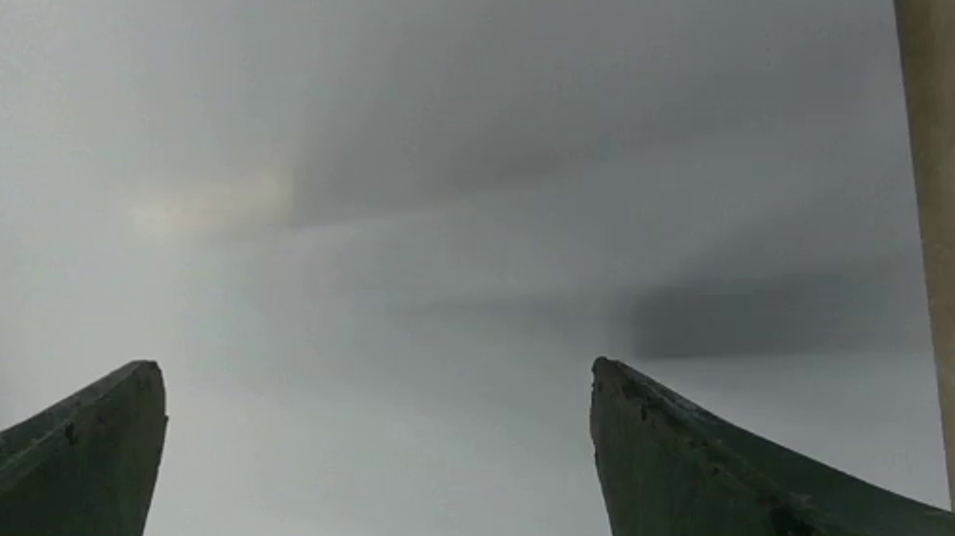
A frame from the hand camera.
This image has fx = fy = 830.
lateral delta fingertips to the white sheet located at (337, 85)
(Unit: centimeters) Number only. Use signs: + is right.
-0.7
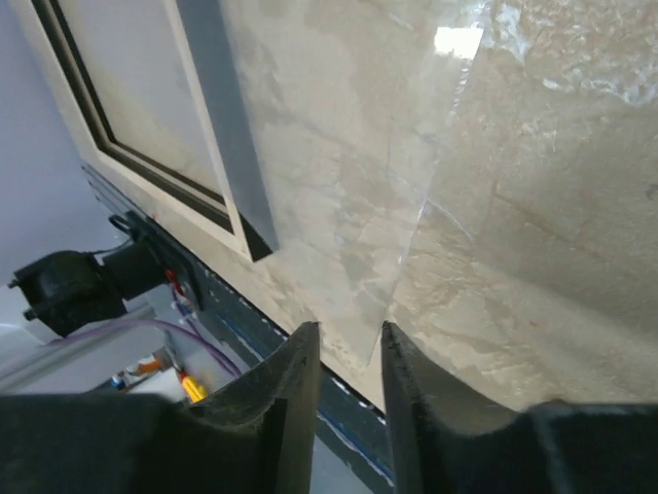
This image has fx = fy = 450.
lateral delta fingertips to the pane
(Unit: centimeters) Number only. Count right as positive.
-16.9
